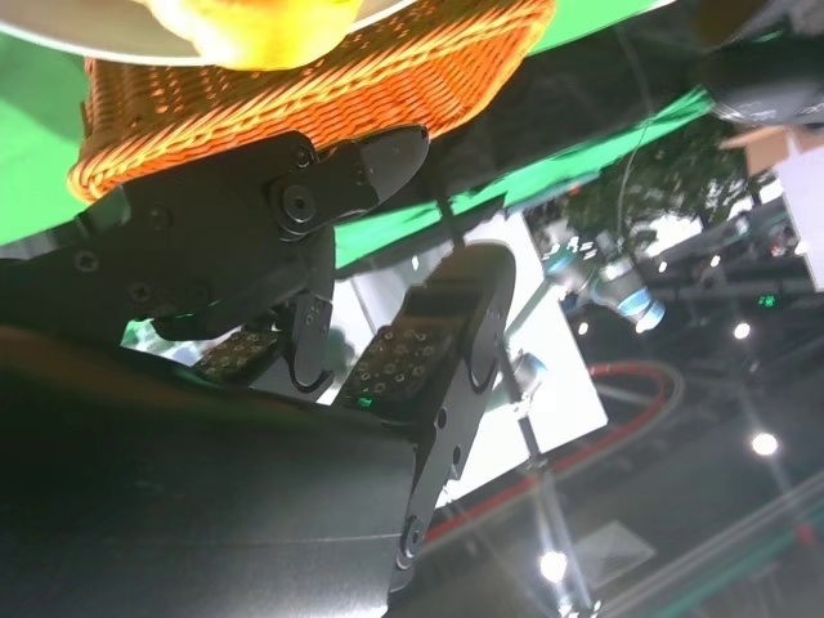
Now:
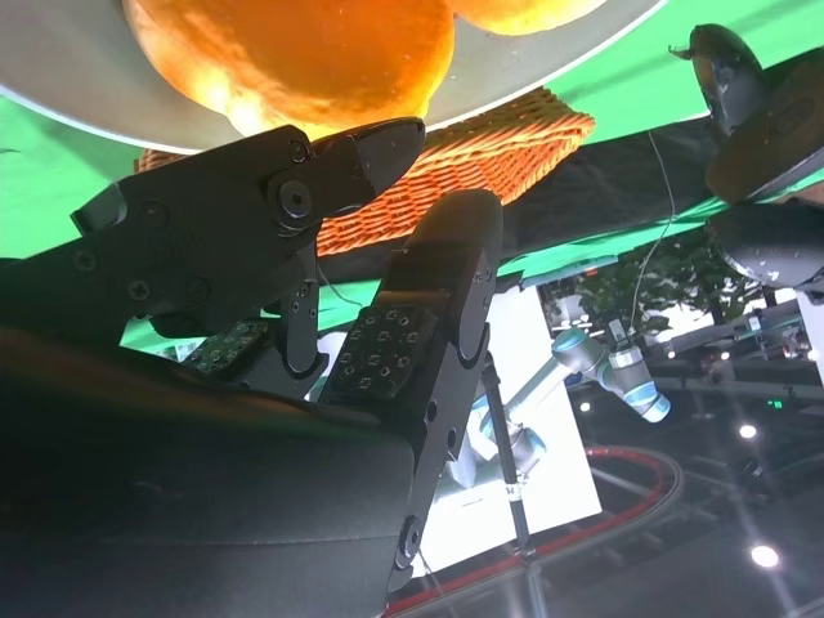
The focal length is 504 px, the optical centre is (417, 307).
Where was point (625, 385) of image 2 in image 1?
[617, 296]
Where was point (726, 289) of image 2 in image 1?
[711, 194]
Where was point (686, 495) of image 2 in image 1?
[687, 399]
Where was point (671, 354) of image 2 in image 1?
[662, 267]
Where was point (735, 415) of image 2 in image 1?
[729, 317]
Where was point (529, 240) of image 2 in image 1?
[507, 160]
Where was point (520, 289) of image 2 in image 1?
[505, 215]
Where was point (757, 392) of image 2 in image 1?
[749, 291]
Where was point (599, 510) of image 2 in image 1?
[605, 423]
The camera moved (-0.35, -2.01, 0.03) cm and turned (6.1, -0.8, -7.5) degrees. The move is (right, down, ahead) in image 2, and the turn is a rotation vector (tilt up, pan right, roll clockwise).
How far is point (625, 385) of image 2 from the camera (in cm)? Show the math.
Same point in image 1: (617, 296)
Lens distortion: small
Without the rotation = (617, 296) rotated by (-6.1, 0.8, 7.5) degrees = (623, 377)
Disparity in y = 377 - 385 = -8 px, too small to triangulate
Estimated depth ~ 112.0 cm
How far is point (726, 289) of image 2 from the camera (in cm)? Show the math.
Same point in image 1: (711, 194)
Lens distortion: small
Without the rotation = (711, 194) rotated by (-6.1, 0.8, 7.5) degrees = (725, 288)
Disparity in x = 725 - 726 = -1 px, too small to triangulate
Estimated depth ~ 313.2 cm
